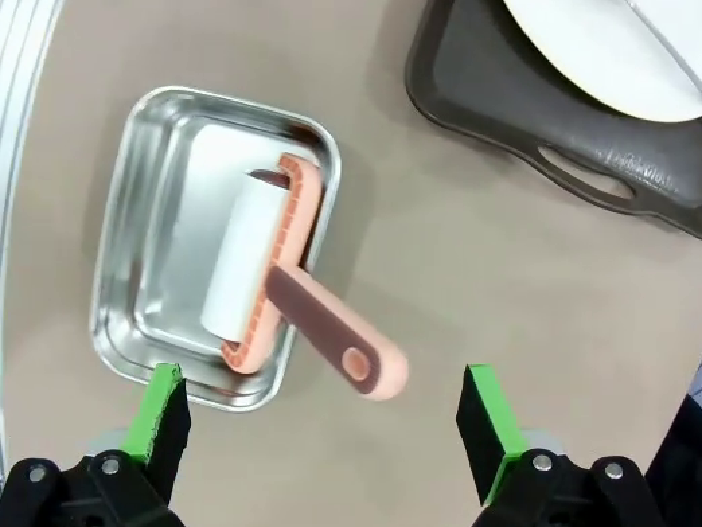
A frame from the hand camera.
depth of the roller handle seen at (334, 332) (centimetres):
21
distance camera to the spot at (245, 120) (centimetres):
30
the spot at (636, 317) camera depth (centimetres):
34
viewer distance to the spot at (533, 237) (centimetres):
33
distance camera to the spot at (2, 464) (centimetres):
53
